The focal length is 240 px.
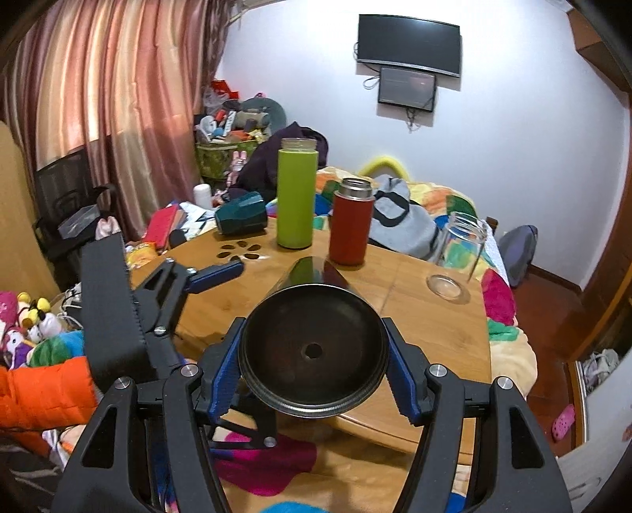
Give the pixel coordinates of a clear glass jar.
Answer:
[459,252]

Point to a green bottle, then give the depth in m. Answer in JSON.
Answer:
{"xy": [296, 197], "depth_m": 0.363}

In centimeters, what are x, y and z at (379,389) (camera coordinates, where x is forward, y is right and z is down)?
(19.8, 6.3, 11.7)

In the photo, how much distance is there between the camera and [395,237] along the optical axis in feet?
1.825

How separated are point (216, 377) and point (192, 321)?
20.6 cm

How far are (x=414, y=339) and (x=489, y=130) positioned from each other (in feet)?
5.725

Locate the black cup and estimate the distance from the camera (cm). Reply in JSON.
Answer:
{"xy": [312, 351], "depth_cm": 10.9}

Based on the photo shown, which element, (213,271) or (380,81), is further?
(380,81)

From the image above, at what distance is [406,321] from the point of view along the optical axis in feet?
0.899

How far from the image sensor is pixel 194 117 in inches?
65.42

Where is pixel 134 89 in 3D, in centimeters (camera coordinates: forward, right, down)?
(101.7, -120.9, -118.9)

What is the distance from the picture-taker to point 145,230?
147.0 centimetres

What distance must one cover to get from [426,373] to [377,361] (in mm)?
30

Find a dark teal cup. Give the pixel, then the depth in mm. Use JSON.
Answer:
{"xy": [240, 213], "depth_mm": 411}

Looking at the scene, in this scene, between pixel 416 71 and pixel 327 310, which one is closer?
pixel 327 310

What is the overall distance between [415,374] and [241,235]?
41.0 cm

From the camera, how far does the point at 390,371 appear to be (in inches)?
3.64

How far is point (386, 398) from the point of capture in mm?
189

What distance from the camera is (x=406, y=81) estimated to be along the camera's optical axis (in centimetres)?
120.3

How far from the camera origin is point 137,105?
1094 mm

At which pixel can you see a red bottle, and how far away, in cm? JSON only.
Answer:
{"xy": [352, 223], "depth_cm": 33.8}
